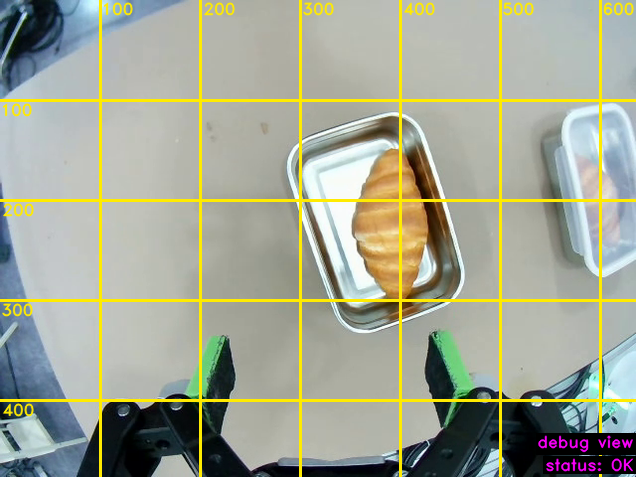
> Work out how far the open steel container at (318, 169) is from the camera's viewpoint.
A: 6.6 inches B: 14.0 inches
B
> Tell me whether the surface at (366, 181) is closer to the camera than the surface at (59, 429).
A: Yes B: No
A
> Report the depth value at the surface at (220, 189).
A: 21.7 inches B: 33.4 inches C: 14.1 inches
C
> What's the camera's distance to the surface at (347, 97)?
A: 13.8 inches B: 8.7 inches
A
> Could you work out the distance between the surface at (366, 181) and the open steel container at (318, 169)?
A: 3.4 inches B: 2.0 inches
B
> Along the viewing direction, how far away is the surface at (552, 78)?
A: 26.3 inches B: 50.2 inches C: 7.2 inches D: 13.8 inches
D
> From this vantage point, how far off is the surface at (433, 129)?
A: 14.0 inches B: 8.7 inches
A
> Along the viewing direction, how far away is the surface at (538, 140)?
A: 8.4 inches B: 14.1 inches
B
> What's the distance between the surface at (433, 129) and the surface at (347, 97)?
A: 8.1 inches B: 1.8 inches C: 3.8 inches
C
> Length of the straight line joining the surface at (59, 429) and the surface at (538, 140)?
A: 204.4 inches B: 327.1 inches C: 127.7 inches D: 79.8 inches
D
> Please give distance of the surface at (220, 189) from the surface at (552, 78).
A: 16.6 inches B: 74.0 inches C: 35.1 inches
A
